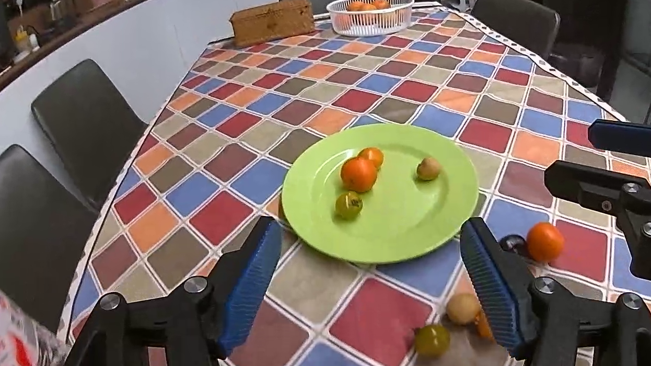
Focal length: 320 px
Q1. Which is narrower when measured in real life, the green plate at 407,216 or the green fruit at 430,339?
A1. green fruit

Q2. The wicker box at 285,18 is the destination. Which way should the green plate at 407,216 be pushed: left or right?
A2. left

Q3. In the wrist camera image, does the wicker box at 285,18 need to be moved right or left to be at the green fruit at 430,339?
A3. right

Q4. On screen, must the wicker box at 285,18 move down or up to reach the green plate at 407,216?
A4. down

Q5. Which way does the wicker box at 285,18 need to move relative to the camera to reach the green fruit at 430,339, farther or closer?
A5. closer

